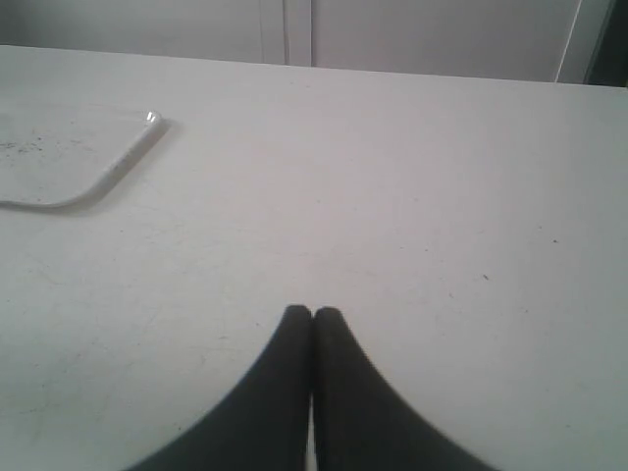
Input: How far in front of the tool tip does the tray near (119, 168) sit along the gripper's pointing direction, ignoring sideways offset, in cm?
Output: 36.1 centimetres.
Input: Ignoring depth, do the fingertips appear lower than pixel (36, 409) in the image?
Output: No.
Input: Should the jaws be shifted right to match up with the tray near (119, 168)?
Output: No.
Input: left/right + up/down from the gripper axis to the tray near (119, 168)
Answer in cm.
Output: 18.4 centimetres to the left, 5.0 centimetres down.
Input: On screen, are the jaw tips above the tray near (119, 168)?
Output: No.
